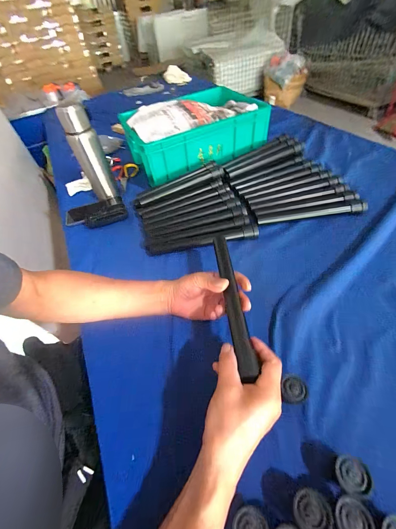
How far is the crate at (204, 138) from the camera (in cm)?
73.8
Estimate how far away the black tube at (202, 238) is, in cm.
51.7
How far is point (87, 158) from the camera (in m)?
0.590
